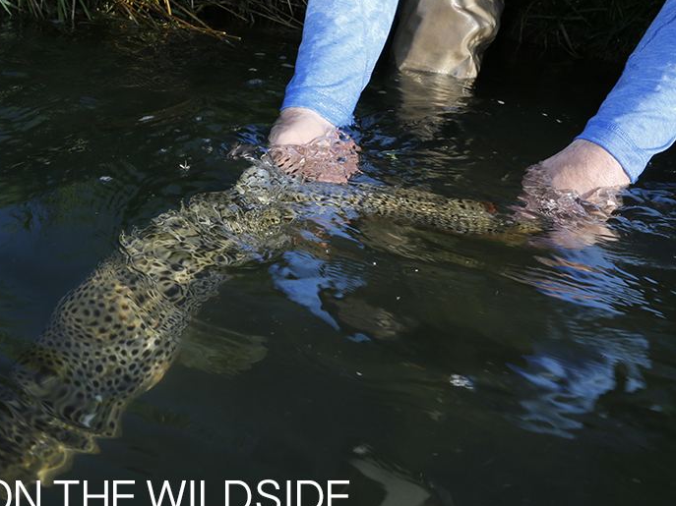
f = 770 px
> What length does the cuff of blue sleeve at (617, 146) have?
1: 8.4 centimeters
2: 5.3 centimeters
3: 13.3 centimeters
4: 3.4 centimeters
1
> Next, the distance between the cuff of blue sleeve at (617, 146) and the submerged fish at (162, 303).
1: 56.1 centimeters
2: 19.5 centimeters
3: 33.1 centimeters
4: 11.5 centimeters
1
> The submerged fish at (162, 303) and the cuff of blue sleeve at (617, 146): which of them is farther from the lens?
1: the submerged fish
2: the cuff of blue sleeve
2
